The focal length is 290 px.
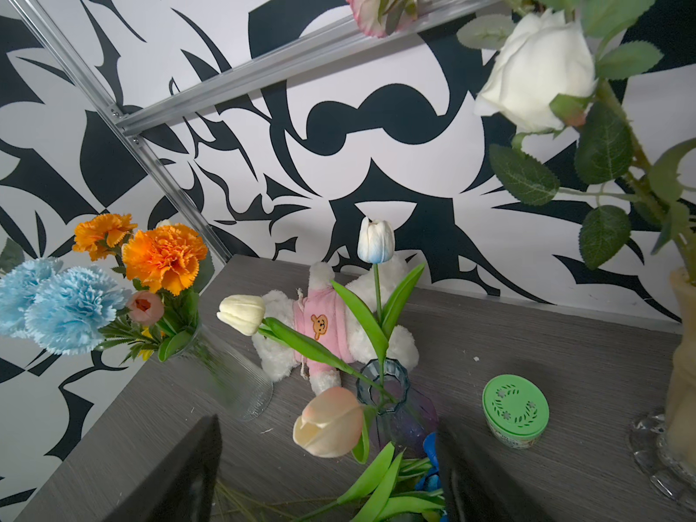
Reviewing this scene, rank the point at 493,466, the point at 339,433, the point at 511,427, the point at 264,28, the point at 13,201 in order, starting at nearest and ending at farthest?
the point at 493,466 < the point at 339,433 < the point at 511,427 < the point at 264,28 < the point at 13,201

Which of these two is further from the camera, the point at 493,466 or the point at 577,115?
the point at 577,115

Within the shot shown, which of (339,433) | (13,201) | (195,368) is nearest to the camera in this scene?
(339,433)

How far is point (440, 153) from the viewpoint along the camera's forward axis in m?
0.403

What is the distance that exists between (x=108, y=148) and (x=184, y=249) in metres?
0.585

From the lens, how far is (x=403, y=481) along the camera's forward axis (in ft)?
1.093

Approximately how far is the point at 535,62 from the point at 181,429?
0.689m

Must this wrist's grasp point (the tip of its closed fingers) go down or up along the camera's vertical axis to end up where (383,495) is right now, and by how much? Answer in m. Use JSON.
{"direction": "down", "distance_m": 0.189}

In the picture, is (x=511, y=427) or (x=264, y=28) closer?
(x=511, y=427)

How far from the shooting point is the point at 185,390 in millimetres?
600

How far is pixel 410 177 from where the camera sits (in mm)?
450

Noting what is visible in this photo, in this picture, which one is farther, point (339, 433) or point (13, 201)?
point (13, 201)

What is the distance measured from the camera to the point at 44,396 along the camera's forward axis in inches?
24.03

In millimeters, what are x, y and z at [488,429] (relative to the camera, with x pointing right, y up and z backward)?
(182, -205, -384)

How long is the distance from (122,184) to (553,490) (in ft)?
3.104

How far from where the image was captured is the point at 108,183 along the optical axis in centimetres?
66.7

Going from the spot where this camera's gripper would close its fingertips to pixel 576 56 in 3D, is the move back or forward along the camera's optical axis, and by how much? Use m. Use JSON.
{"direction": "forward", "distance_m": 0.064}

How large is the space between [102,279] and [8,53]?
2.033ft

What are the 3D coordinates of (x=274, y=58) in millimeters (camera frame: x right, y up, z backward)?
(-95, 239, -369)

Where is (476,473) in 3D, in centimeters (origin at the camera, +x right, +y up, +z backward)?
(3.0, -4.6, -6.8)

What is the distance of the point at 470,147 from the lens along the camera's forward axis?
1.253ft

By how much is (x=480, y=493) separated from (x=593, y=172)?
0.203 m

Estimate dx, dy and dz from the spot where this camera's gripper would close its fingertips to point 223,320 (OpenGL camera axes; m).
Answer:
(-0.115, -0.001, -0.175)

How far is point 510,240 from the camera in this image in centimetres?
44.5

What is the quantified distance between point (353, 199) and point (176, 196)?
0.537m

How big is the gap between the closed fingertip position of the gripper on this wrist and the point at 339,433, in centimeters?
7.4

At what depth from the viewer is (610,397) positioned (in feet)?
1.201
